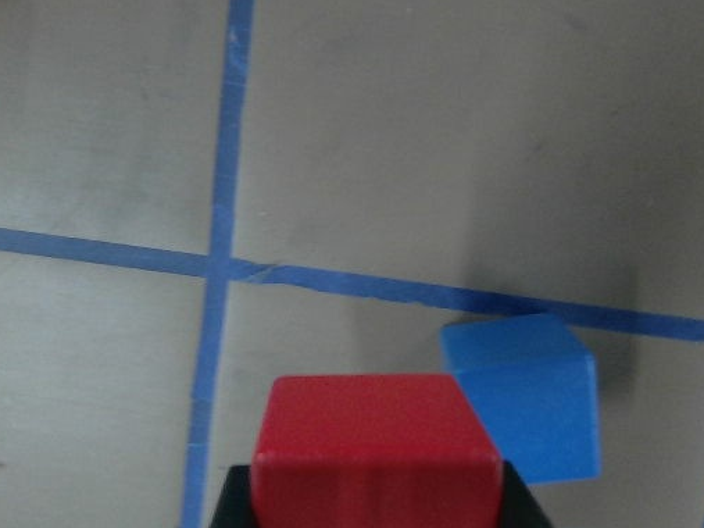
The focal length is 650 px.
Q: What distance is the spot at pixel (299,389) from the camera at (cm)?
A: 15.7
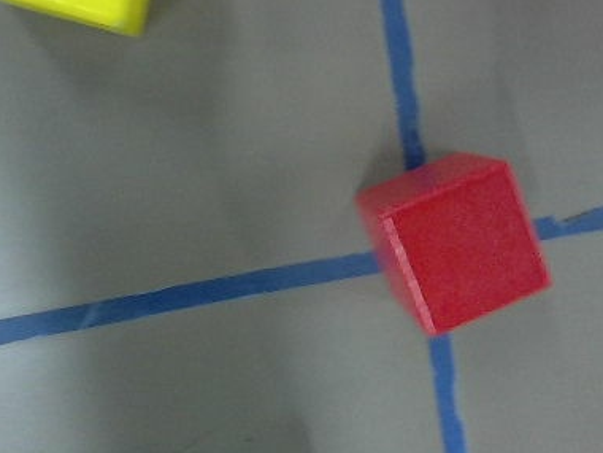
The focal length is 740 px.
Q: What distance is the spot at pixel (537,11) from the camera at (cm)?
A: 32.9
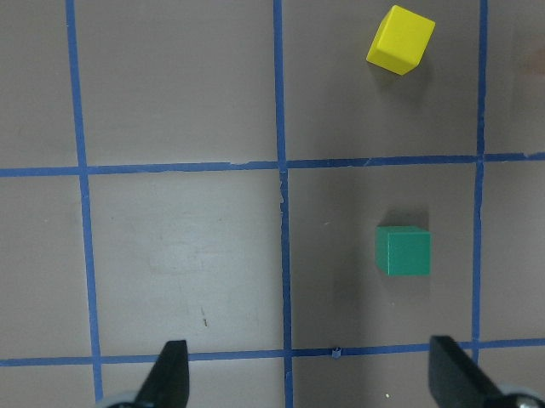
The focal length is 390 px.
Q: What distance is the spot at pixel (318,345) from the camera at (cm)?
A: 50.0
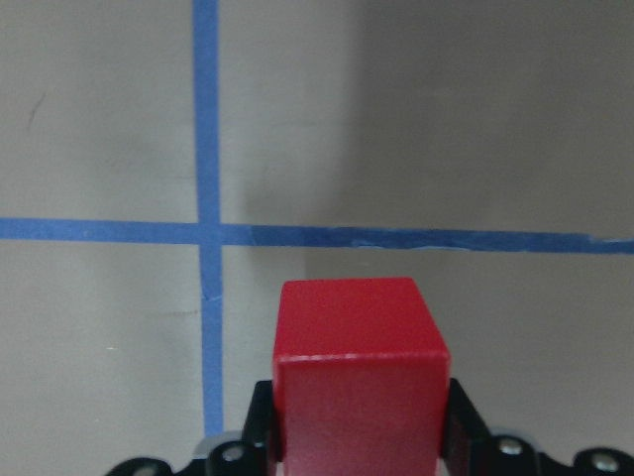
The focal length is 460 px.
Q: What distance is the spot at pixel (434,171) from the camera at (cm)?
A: 20.5
